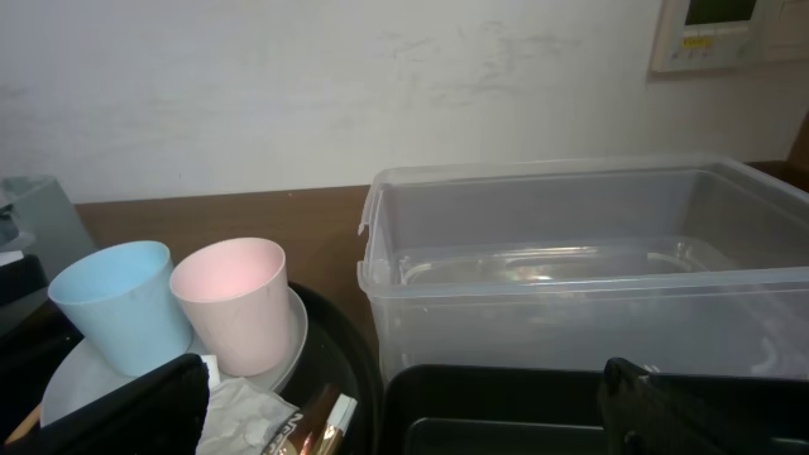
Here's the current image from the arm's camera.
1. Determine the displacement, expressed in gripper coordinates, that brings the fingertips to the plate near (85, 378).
0.242 meters to the left, then 0.163 meters down, then 0.161 meters forward.
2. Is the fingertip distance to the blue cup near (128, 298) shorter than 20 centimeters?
No.
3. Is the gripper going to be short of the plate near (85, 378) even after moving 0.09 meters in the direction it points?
Yes.
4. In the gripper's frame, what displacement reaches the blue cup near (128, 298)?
0.182 meters to the left, then 0.084 meters down, then 0.152 meters forward.
